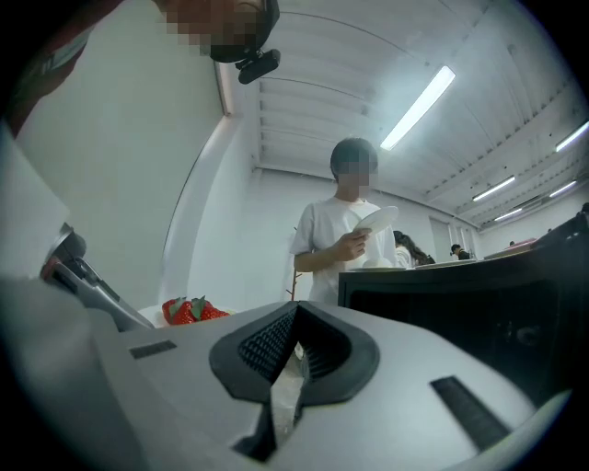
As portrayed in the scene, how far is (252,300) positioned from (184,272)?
1.148 meters

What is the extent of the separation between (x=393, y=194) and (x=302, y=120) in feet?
7.298

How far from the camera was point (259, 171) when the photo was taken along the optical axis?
2217 mm

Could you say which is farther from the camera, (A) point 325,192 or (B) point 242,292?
(A) point 325,192

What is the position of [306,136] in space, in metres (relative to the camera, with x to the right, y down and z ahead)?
(0.101, -1.396, 1.784)

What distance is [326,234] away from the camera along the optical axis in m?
0.527

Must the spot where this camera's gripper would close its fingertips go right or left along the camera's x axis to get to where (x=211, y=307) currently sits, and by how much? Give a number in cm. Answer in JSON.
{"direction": "left", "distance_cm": 9.8}

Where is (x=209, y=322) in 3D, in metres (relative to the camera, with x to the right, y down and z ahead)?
(-0.052, 0.052, 0.064)

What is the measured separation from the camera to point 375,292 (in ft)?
0.653

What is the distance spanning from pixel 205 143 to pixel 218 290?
4.521 ft

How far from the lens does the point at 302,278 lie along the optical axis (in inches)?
68.49

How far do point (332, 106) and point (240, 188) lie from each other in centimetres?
154.1

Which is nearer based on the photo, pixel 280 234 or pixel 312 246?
pixel 312 246

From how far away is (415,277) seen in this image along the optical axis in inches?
5.82

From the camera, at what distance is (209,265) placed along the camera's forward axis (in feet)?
3.321

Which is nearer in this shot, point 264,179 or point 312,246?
point 312,246

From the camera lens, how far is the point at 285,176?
2293 millimetres

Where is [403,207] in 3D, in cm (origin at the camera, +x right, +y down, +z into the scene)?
(221.6, -54.0, 253.2)

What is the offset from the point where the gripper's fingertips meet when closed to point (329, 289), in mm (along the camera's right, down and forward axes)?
(108, 133, 327)

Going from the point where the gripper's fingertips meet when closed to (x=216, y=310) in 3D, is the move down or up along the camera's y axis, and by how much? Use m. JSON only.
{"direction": "down", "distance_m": 0.040}

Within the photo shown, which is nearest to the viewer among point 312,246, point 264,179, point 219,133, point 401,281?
point 401,281

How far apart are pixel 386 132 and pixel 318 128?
943 mm

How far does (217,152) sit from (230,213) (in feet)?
2.121

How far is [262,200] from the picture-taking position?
2099 mm

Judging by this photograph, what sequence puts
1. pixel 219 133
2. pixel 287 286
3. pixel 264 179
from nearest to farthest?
pixel 219 133, pixel 287 286, pixel 264 179

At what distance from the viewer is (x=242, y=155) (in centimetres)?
151.2

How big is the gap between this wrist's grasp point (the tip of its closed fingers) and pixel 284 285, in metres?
1.816
